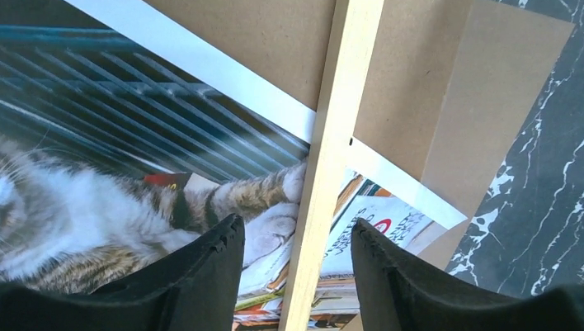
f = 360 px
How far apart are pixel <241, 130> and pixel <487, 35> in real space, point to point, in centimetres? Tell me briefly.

About 13.8 centimeters, straight-line.

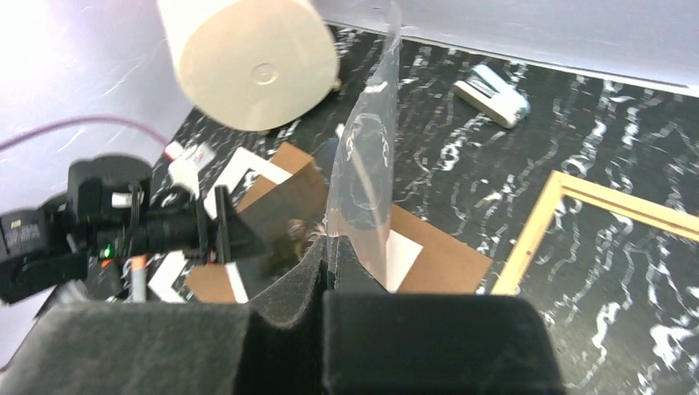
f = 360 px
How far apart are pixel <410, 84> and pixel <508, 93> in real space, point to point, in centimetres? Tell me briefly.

About 16.1 centimeters, straight-line.

